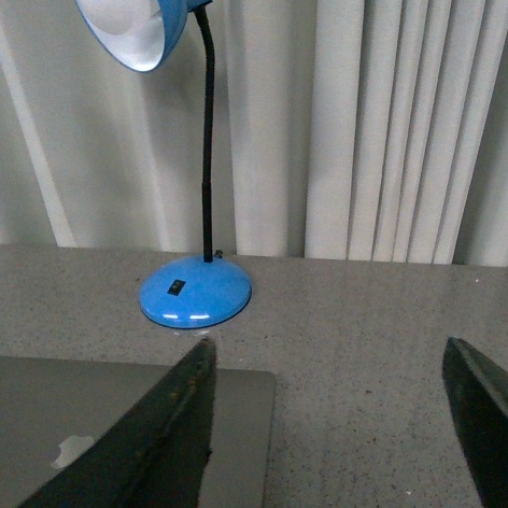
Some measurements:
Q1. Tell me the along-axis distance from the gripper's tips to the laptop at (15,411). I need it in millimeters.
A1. 187 millimeters

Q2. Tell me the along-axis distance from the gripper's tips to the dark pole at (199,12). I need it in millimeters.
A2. 400 millimeters

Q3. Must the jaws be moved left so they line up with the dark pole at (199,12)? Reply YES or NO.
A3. YES

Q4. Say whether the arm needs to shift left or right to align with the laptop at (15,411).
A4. Left

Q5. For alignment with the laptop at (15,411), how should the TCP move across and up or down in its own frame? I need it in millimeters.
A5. Left by 257 millimeters, down by 248 millimeters

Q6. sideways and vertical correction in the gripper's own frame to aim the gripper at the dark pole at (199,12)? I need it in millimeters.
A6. Left by 96 millimeters, up by 67 millimeters

